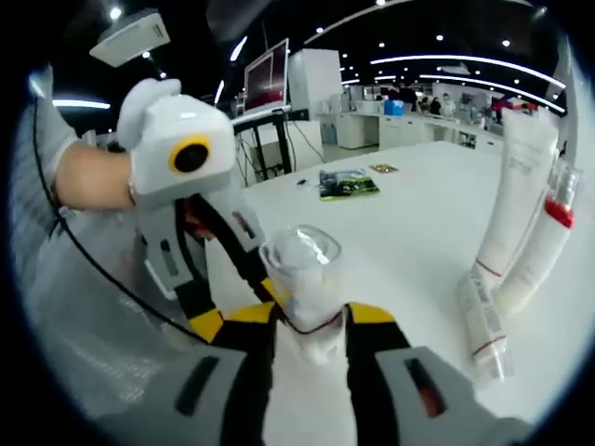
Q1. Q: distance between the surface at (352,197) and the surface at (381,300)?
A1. They're about 8.9 inches apart.

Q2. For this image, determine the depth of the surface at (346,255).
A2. That's 9.2 inches.

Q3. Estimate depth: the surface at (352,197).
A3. Looks like 14.2 inches.

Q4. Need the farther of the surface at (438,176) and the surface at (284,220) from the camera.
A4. The surface at (438,176) is the farther one.

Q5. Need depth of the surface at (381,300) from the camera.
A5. I'd say 6.8 inches.

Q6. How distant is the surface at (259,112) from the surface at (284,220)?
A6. approx 14.1 inches

